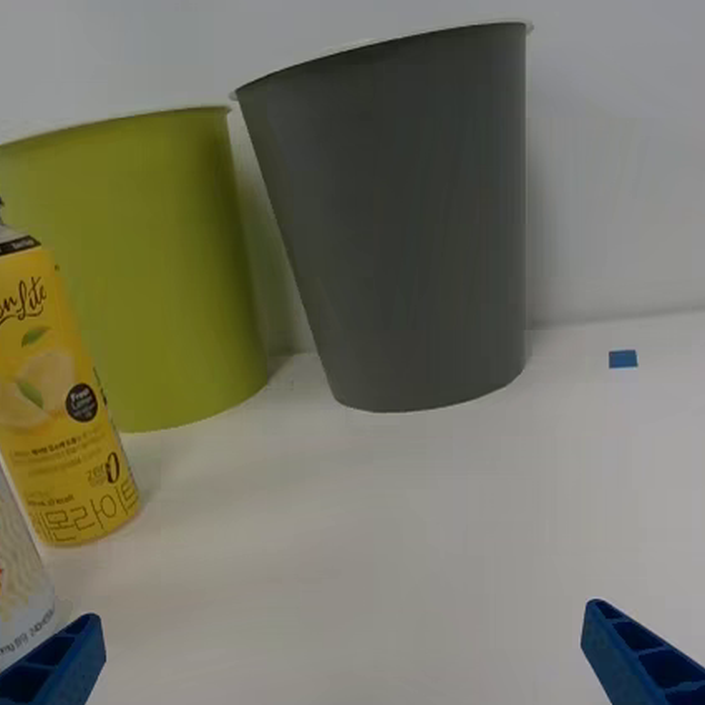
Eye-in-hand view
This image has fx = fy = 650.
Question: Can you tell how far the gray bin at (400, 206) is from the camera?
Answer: 400mm.

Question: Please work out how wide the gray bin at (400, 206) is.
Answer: Somewhere near 165mm.

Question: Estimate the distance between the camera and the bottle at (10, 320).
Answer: Estimated at 325mm.

